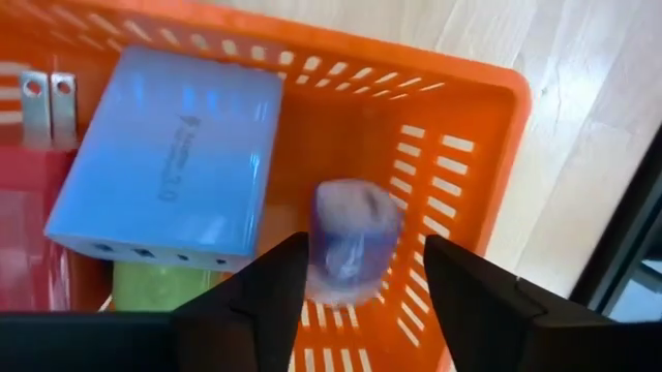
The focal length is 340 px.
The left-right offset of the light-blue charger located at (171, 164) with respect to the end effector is 49 mm to the left.
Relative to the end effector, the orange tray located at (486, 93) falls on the right.
